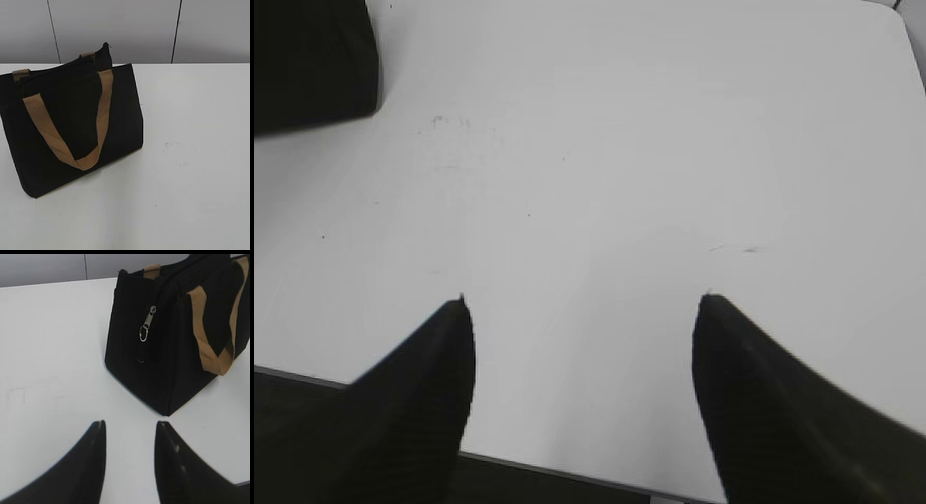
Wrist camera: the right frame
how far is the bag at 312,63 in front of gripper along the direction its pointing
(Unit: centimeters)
33.1

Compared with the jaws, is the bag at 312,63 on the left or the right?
left

